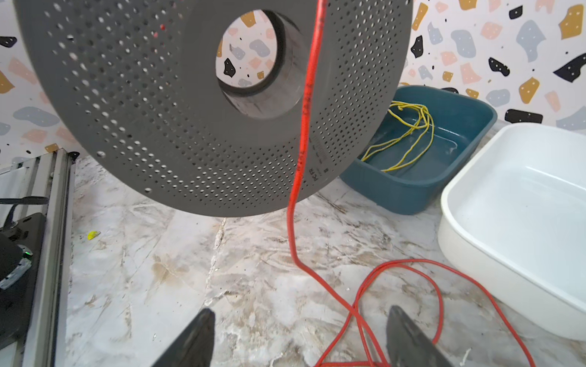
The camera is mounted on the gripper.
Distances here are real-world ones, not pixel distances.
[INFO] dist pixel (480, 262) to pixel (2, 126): 0.79 m
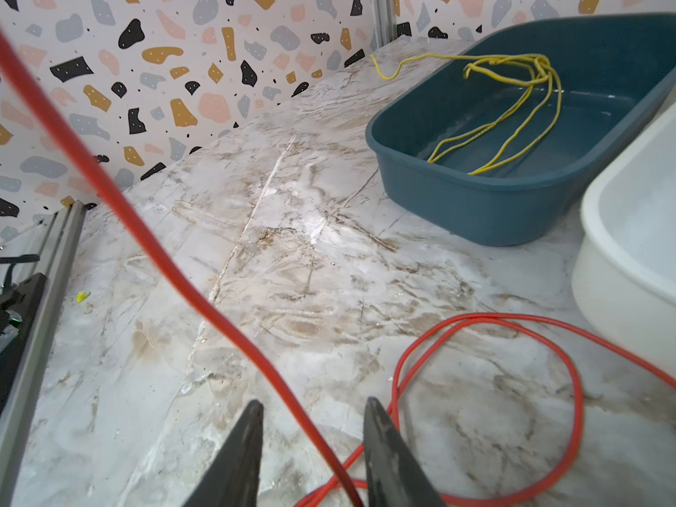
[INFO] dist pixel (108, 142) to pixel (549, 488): 0.69 m
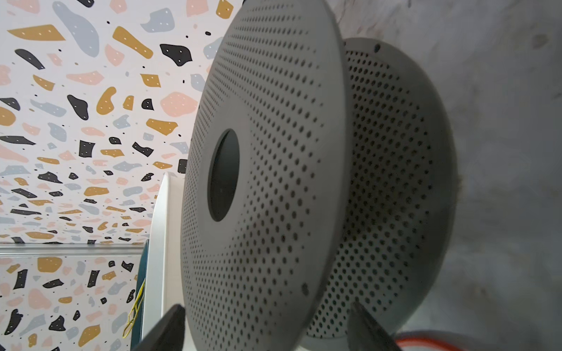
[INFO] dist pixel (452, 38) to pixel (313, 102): 0.08 m
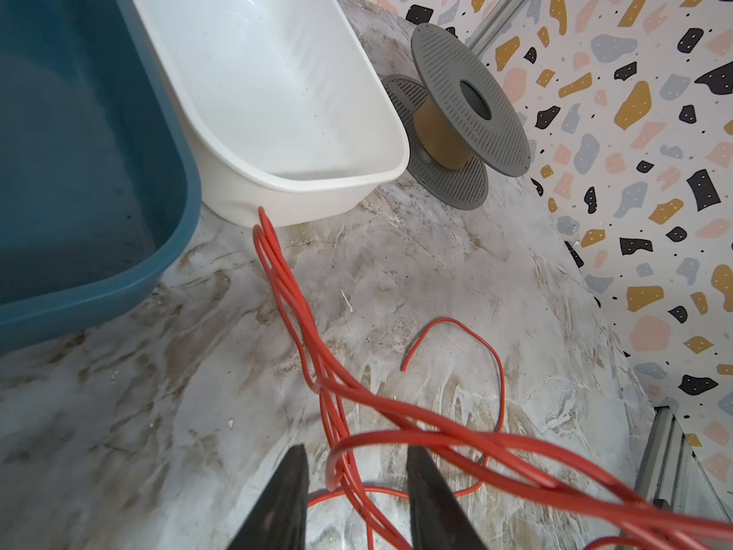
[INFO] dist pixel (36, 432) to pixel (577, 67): 0.78 m
